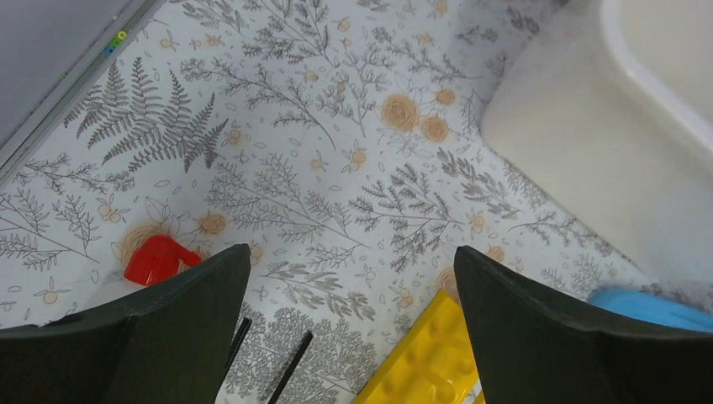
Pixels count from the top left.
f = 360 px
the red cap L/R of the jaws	Left
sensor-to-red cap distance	0.26 m
